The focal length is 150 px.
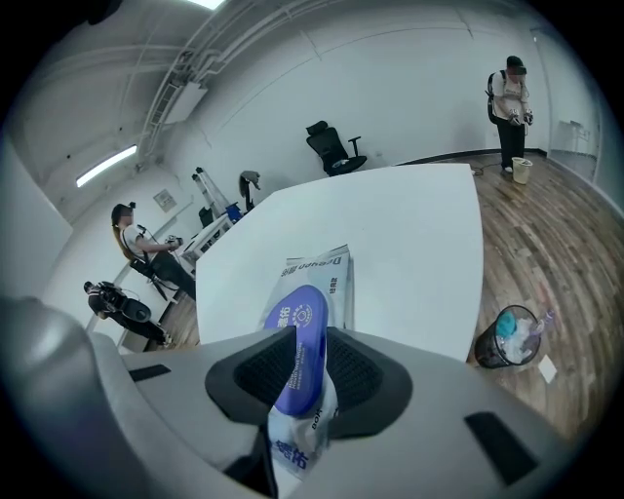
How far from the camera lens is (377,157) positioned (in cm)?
205.2

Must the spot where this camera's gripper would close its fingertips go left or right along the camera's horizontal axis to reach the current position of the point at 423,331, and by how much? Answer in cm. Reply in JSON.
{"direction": "right", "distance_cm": 10.4}

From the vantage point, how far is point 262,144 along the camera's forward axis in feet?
7.16

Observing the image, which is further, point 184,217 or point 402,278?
point 184,217

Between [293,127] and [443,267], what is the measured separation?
277.2cm

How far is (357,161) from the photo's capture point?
5.947ft

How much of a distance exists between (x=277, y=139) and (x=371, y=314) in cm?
289.3

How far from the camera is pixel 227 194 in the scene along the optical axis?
302.0 centimetres

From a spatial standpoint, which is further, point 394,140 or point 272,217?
point 394,140

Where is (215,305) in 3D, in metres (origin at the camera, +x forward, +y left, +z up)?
(0.272, 0.205, -0.110)

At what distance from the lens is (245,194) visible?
2.29m

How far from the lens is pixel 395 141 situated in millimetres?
1799

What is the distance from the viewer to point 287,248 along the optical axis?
0.996 ft

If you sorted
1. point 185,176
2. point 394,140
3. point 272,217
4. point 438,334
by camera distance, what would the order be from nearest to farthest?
point 438,334 → point 272,217 → point 394,140 → point 185,176

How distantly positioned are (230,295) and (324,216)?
10.45 inches

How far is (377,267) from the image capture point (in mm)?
171

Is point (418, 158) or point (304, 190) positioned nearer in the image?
point (304, 190)

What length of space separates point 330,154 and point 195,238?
2203 mm

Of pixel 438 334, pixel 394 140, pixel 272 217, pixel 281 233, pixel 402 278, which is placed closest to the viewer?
pixel 438 334

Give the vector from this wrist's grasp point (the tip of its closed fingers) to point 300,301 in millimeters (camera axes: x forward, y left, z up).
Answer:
(16, 3, 12)

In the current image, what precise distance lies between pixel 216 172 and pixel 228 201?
71.7 centimetres

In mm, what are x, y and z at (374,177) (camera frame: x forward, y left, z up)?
(372, -178, 217)

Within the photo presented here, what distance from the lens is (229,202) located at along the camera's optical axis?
10.406 feet

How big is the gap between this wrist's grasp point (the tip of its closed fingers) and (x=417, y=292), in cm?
11.6

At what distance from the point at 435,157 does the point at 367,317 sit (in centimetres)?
307.0

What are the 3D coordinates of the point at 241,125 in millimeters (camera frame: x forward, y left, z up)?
(1945, 1249, 2273)

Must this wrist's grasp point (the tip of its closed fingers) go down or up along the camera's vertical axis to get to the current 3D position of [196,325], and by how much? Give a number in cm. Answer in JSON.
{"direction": "down", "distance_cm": 90.2}
